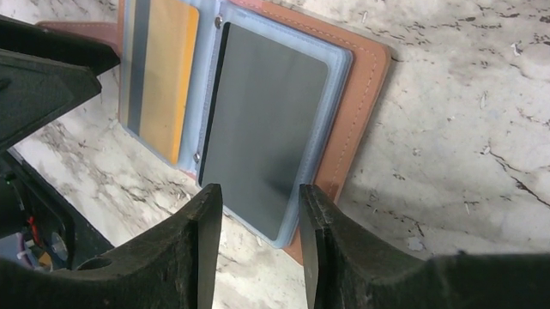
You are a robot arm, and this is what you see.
Query: Estimate the distance from the fingertips to the dark grey card at (262,126). In millimetres, please.
Result: 28 millimeters
